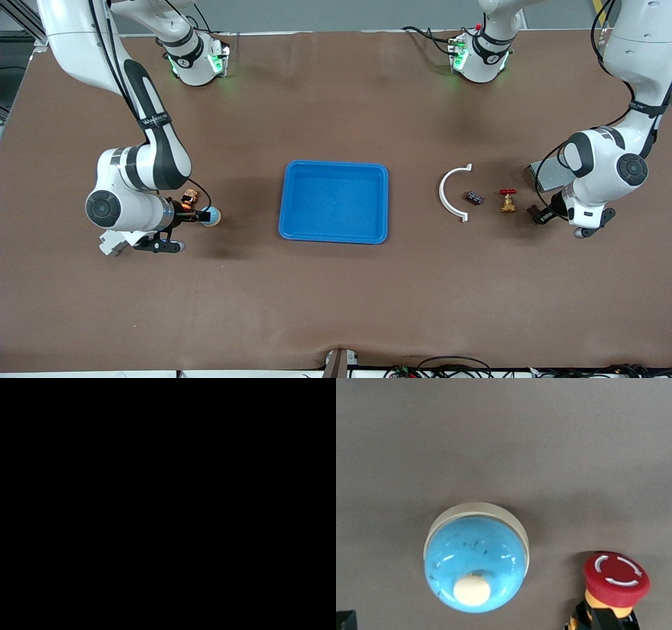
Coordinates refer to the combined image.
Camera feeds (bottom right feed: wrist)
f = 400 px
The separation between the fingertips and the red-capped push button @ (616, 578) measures 0.099 m.
